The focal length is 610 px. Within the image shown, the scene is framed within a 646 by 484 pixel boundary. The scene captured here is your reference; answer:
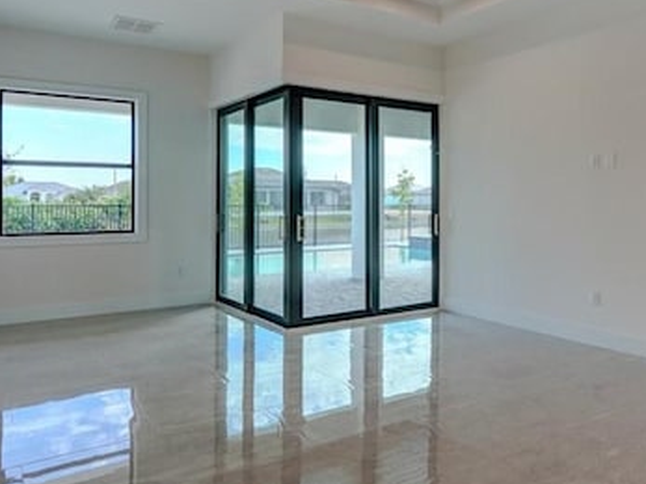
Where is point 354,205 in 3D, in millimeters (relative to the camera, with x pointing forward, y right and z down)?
(6433, 350, -391)

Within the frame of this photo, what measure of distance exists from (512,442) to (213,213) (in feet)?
16.9

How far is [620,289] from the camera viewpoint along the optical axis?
4.87 meters

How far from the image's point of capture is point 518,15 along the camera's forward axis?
5400mm

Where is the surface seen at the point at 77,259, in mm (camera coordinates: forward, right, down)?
(6914, -2567, 162)

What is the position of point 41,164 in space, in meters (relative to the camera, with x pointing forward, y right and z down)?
(6.75, -2.89, -0.83)

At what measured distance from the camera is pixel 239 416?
379 cm

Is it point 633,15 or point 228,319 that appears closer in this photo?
point 633,15

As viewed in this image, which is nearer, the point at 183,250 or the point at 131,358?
the point at 131,358

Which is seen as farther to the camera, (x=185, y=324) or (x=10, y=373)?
(x=185, y=324)

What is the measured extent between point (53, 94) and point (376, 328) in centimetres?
417

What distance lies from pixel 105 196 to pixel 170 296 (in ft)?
4.42

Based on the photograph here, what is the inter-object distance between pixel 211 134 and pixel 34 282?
244cm

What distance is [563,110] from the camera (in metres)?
5.28

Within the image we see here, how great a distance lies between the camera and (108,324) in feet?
21.1

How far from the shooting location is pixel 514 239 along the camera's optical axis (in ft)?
19.3

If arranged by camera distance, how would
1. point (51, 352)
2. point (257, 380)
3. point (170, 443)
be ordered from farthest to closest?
point (51, 352)
point (257, 380)
point (170, 443)

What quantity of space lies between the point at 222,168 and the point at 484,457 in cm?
520

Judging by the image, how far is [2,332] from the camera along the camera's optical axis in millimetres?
6228

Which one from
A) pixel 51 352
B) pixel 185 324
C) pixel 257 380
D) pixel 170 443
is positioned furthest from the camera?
pixel 185 324

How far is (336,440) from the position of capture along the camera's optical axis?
3.37 m

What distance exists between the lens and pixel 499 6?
17.0ft

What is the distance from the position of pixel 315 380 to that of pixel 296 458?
4.21ft
